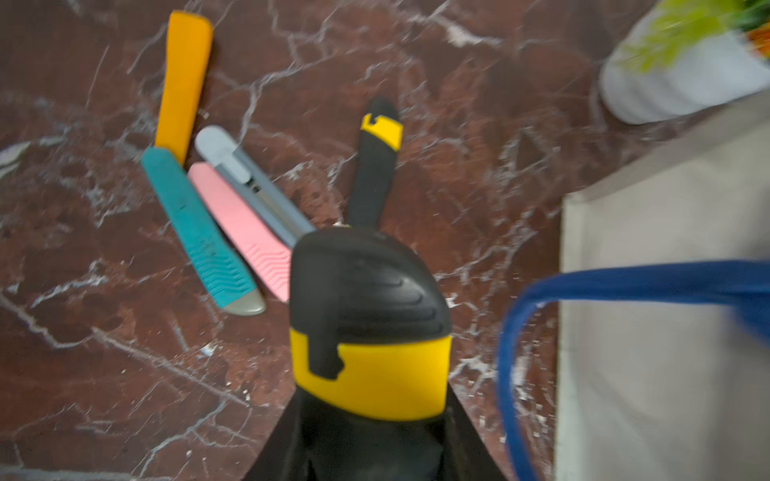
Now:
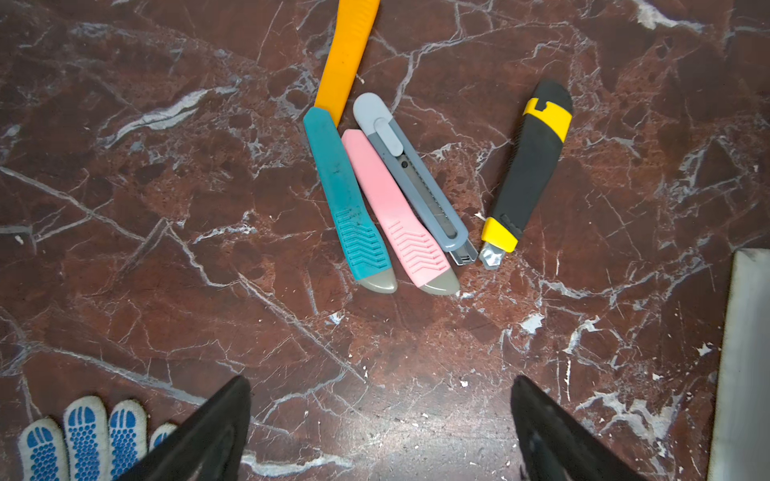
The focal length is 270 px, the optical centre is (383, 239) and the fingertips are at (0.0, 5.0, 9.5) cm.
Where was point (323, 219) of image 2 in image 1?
[181, 255]
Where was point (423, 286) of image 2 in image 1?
[289, 300]
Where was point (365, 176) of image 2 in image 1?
[216, 206]
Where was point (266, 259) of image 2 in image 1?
[123, 307]
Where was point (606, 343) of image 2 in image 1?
[464, 315]
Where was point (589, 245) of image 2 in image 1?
[438, 234]
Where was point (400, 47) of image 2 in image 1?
[240, 79]
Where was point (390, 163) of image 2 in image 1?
[241, 190]
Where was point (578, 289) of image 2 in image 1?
[434, 273]
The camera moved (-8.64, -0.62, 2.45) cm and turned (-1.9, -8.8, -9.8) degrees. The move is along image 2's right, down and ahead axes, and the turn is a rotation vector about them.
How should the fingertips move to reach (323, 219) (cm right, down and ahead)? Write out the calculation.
Match in image 1: (181, 255)
Lens distortion: small
Without the rotation = (181, 255) rotated by (1.9, 8.8, 9.8) degrees = (240, 217)
Shift in x = 240 - 323 = -83 px
Pixels from centre = 240 - 383 = -143 px
Depth = (focal length * move right - pixels from centre * move ahead) / shift = (270 * (-8.64) - (-143) * 2.45) / (-83) = (-2332.8 - (-350.35)) / (-83) = -1982.45 / (-83) = 23.9 cm
Right of the camera ≈ -5.3 cm
Down from the camera ≈ -1.6 cm
Offset = (right, down, depth) - fingertips = (-5.3, -1.6, 23.9) - (0.0, 5.0, 9.5) = (-5.3, -6.6, 14.4) cm
Between the fingers? no
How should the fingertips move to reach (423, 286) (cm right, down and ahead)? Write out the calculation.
Match in image 1: (289, 300)
Lens distortion: small
Without the rotation = (289, 300) rotated by (1.9, 8.8, 9.8) degrees = (326, 276)
Shift in x = 326 - 423 = -97 px
Pixels from centre = 326 - 383 = -57 px
Depth = (focal length * move right - pixels from centre * move ahead) / shift = (270 * (-8.64) - (-57) * 2.45) / (-97) = (-2332.8 - (-139.65)) / (-97) = -2193.15 / (-97) = 22.6 cm
Right of the camera ≈ 3.4 cm
Down from the camera ≈ 3.7 cm
Offset = (right, down, depth) - fingertips = (3.4, 3.7, 22.6) - (0.0, 5.0, 9.5) = (3.4, -1.3, 13.1) cm
Between the fingers? no
